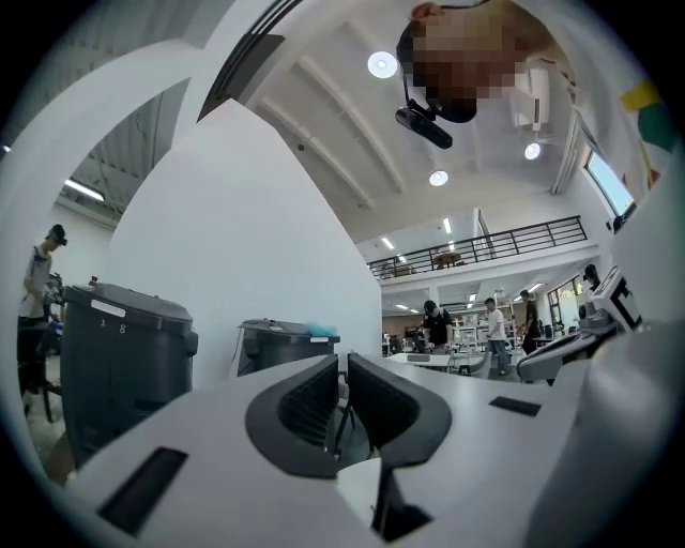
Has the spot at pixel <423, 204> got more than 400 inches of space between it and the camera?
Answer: nope
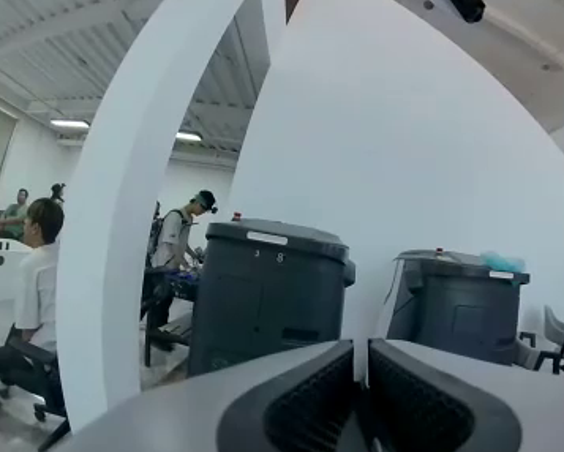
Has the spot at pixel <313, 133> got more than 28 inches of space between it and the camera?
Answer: yep
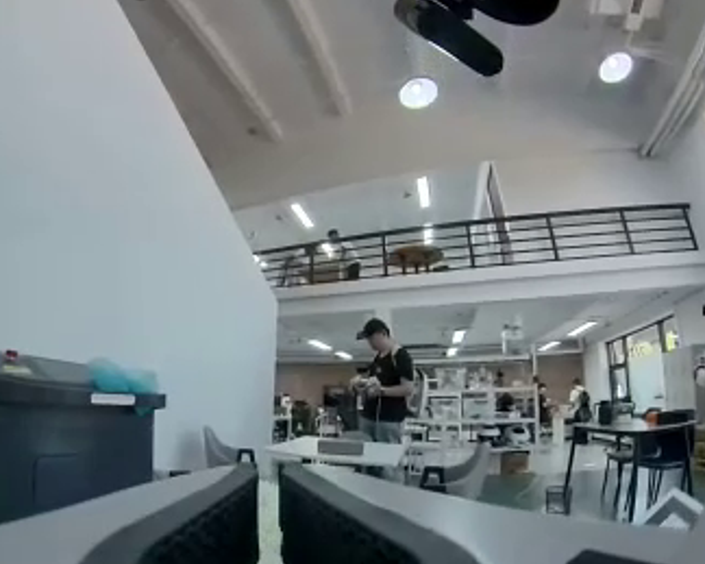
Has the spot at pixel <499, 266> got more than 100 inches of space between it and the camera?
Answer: yep
